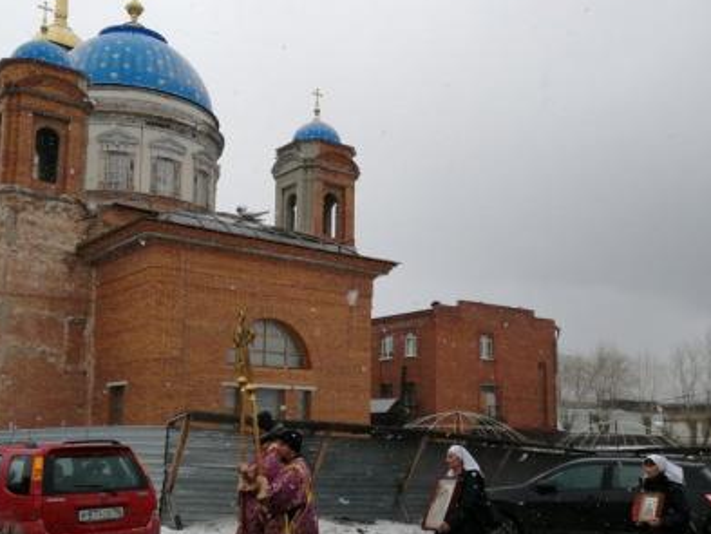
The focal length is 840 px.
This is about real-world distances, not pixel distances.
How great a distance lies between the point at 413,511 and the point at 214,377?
26.6 ft

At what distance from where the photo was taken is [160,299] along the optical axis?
21.6 meters

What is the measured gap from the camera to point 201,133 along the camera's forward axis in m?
31.2

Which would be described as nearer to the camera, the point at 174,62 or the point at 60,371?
the point at 60,371

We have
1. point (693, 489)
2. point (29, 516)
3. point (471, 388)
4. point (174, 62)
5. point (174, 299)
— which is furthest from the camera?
point (471, 388)

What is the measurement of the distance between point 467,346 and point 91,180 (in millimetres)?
23658

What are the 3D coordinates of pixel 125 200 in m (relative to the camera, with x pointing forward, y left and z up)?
(28.43, 7.80, 2.26)

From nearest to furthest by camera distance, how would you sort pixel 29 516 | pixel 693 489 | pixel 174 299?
pixel 29 516
pixel 693 489
pixel 174 299

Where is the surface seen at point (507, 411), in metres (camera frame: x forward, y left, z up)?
(46.39, -8.41, -8.03)

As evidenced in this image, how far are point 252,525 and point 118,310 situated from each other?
1717cm

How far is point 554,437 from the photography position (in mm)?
42959

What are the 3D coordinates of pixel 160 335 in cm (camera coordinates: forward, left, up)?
(2132, 502, -176)

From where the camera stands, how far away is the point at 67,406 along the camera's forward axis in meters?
23.2

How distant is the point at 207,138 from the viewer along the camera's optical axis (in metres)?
31.7

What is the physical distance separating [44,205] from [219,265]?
566 centimetres

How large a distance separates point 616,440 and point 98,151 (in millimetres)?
29229

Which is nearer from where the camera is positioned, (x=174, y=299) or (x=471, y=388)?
(x=174, y=299)

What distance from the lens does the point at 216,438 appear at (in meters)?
13.8

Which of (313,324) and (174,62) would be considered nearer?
(313,324)

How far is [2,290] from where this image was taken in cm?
2286

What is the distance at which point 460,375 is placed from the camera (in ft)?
147

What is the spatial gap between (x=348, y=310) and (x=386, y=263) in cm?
200

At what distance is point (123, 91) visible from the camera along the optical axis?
1178 inches
